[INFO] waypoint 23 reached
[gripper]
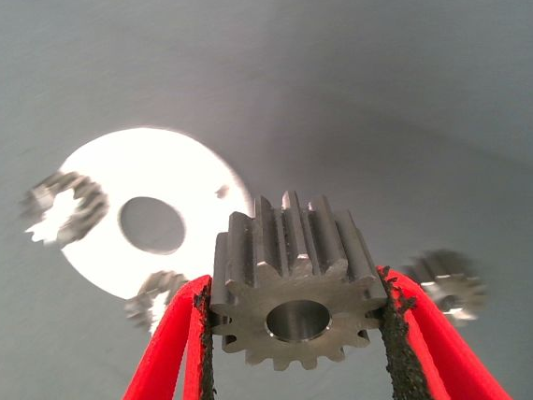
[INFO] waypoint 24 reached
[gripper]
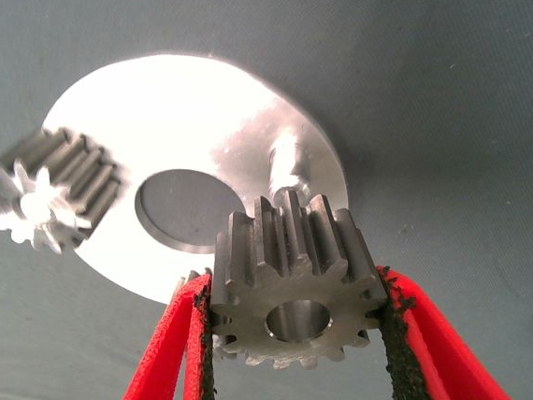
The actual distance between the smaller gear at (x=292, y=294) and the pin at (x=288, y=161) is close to 0.062 m.
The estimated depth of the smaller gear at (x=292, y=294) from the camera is 0.080 m.
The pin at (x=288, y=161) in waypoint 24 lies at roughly 0.131 m from the camera.
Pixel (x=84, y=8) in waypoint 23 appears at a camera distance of 0.193 m.
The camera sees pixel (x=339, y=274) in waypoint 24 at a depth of 0.076 m.
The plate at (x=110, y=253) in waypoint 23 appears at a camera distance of 0.258 m.
